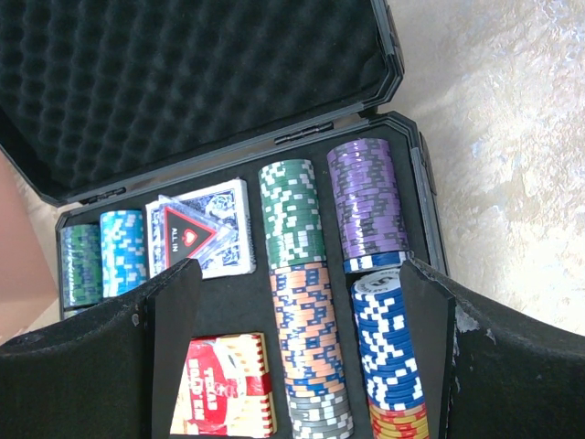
the spot at pixel (x=115, y=219) depth value (centimeters): 31.9
distance from camera to the spot at pixel (x=7, y=225) (centimeters): 45.0
camera-to-spot at pixel (x=327, y=69) distance (centimeters): 25.8
the spot at pixel (x=240, y=361) distance to camera (centimeters): 26.1
